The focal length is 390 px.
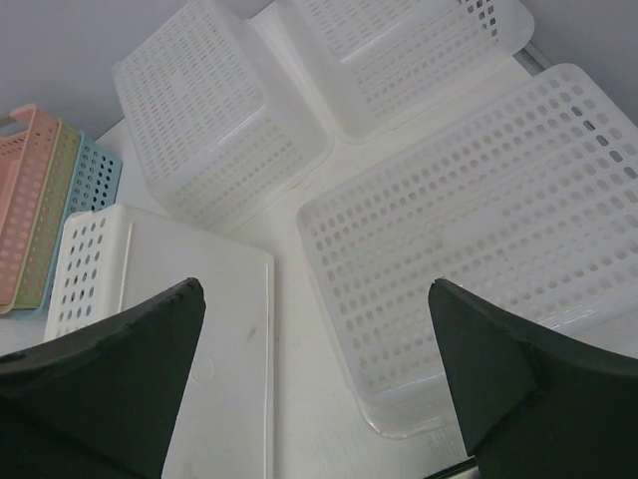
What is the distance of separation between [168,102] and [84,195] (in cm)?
21.0

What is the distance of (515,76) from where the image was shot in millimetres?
432

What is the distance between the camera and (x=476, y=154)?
319mm

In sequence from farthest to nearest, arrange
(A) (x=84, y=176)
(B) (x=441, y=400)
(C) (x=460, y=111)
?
(A) (x=84, y=176)
(C) (x=460, y=111)
(B) (x=441, y=400)

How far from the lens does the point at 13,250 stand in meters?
0.504

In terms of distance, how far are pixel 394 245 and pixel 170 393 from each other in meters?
0.239

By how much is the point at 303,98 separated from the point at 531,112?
0.300m

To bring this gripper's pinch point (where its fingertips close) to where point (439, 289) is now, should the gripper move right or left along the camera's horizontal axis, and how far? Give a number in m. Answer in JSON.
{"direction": "right", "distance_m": 0.044}

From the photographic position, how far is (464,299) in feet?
0.387

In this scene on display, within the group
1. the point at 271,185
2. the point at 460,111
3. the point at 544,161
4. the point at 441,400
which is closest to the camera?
the point at 544,161

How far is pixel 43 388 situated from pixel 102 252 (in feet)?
0.902

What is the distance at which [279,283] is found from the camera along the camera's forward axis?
0.477 metres

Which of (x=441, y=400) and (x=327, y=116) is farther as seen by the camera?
(x=327, y=116)

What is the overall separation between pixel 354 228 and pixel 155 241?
174mm

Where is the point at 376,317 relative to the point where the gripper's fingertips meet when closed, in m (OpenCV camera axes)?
(0.047, 0.044, 0.166)

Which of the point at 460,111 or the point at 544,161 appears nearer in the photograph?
the point at 544,161

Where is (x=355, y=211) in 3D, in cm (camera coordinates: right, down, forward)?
(3.1, -2.8, 35.0)

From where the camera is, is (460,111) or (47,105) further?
(47,105)

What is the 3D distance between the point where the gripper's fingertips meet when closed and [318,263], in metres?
0.201

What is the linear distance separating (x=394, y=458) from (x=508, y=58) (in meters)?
0.449

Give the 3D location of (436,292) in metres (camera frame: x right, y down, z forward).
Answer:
(0.043, 0.019, 0.143)

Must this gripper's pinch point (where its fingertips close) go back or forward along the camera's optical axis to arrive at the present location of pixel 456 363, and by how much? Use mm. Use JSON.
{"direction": "back", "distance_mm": 27}

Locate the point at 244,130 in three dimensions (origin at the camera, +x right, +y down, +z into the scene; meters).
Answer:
(-0.088, -0.129, 0.447)

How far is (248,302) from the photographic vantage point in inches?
16.30

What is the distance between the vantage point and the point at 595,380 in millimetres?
61

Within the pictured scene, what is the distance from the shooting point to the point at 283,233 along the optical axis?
0.496 meters

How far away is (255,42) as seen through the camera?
1.784 feet
